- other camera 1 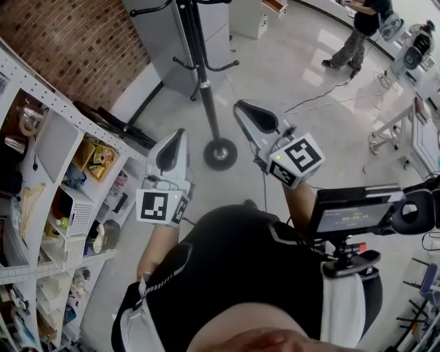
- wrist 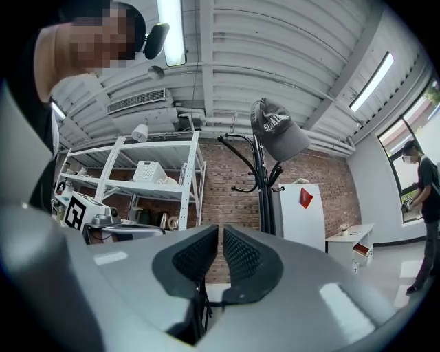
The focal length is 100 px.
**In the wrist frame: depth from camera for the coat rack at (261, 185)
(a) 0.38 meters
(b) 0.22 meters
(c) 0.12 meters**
a

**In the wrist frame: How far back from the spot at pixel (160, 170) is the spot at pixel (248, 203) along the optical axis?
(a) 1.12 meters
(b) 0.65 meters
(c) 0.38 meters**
c

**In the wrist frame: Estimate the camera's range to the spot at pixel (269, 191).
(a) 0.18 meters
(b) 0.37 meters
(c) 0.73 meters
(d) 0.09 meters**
b

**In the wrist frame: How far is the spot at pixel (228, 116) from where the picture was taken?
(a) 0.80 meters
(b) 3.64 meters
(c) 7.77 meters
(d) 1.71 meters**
d

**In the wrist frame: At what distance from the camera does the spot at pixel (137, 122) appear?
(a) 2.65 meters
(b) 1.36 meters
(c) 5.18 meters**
b

